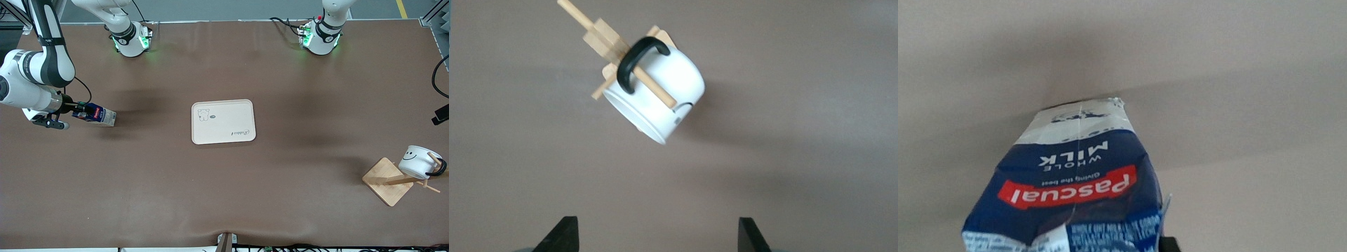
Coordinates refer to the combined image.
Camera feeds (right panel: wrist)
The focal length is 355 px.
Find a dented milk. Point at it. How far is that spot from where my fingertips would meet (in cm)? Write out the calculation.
Where the fingertips would meet: pixel (1079, 249), depth ≈ 16.4 cm
Dented milk: pixel (1068, 202), depth ≈ 14.5 cm
Forward = object depth − fingertip depth = 14.5 − 16.4 = -1.9 cm
Right of the fingertips ≈ -0.3 cm
Down from the fingertips ≈ -2.6 cm
Straight-line distance = √(forward² + right² + down²) = √((-1.9)² + (-0.3)² + (-2.6)²) = 3.2 cm
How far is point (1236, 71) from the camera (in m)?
0.29
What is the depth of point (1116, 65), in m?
0.28
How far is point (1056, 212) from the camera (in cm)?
13.9
